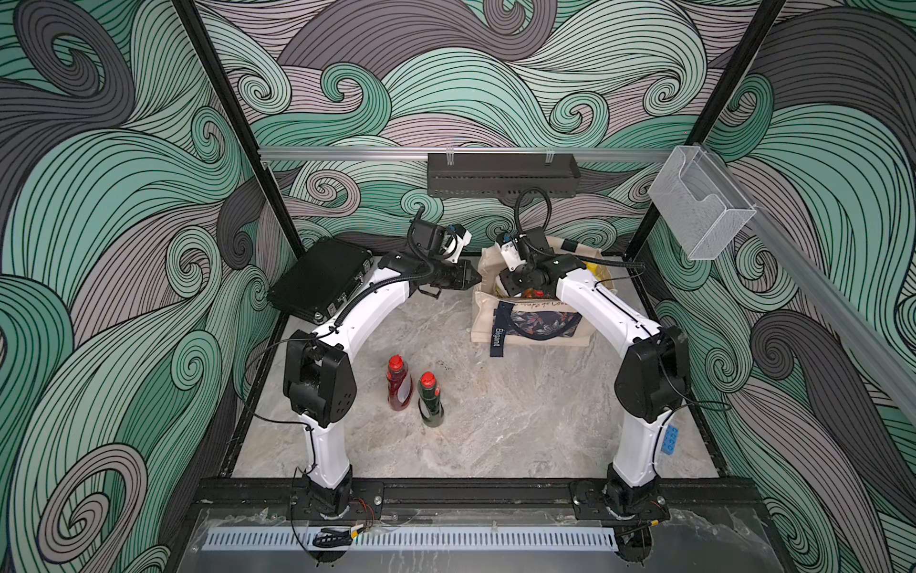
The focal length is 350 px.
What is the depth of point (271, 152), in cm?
96.6
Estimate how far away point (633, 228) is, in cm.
119.9
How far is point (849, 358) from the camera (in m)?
0.591
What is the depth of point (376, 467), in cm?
79.6
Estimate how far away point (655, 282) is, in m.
1.137
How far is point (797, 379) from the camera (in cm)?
68.3
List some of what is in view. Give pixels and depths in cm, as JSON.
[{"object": "red liquid bottle red cap", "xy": [400, 387], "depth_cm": 79.5}, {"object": "dark green bottle red cap", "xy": [431, 409], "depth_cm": 76.4}, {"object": "black case", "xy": [312, 274], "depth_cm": 119.9}, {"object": "black base rail", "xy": [223, 500], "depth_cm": 76.3}]
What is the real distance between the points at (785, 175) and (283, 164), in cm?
121.9
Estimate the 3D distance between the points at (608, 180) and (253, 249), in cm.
107.4
